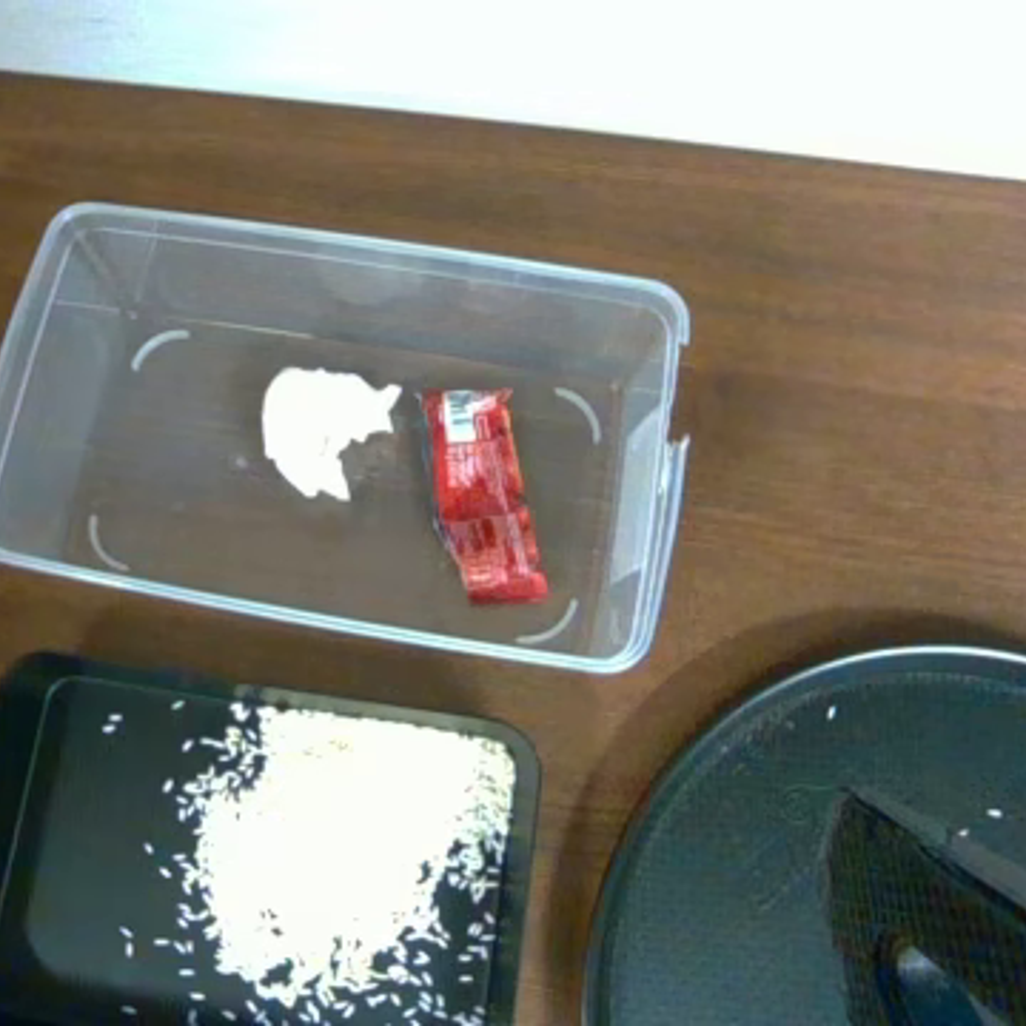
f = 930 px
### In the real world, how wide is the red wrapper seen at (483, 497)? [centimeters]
Edge to edge, the red wrapper seen at (483, 497) spans 5 centimeters.

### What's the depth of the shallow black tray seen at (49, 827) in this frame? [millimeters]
Looking through the camera, the shallow black tray seen at (49, 827) is about 478 millimeters away.

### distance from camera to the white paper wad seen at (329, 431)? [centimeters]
The white paper wad seen at (329, 431) appears at a camera distance of 50 centimeters.

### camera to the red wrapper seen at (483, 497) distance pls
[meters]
The red wrapper seen at (483, 497) appears at a camera distance of 0.50 meters.

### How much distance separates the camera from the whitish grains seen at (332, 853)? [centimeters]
The whitish grains seen at (332, 853) lies at roughly 47 centimeters from the camera.

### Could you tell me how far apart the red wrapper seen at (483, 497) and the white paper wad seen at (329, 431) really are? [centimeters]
The distance separating the red wrapper seen at (483, 497) and the white paper wad seen at (329, 431) is roughly 9 centimeters.

